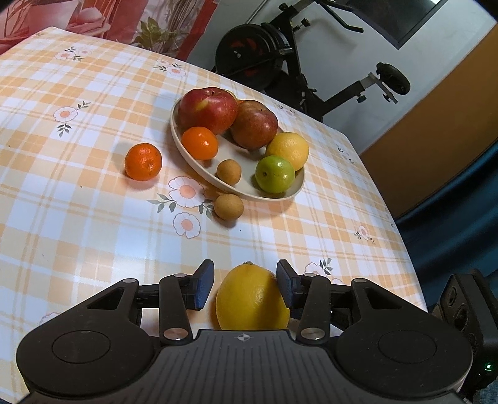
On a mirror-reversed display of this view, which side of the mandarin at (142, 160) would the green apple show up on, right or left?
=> left
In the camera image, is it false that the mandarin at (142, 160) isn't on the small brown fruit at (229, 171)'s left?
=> yes
